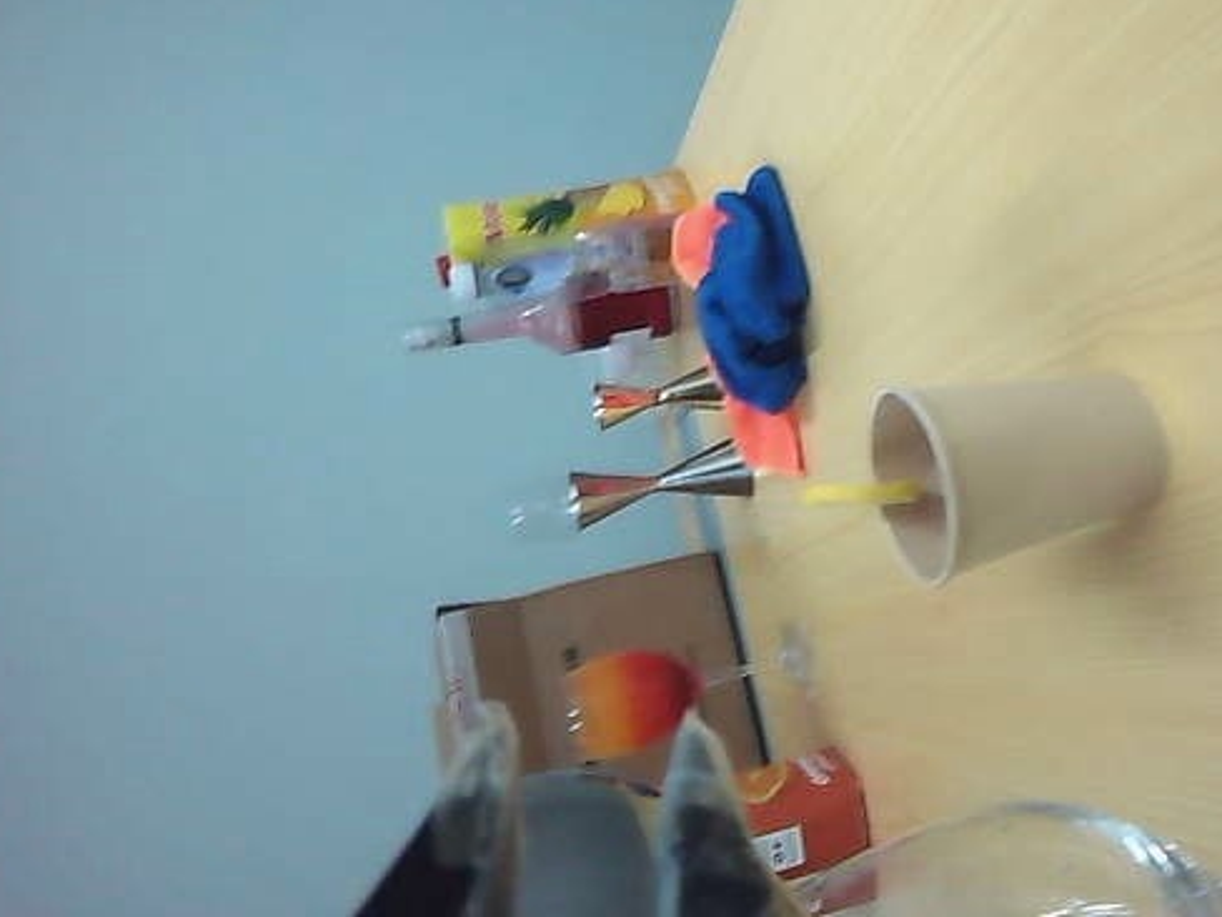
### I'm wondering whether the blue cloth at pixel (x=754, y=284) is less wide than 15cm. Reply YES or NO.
YES

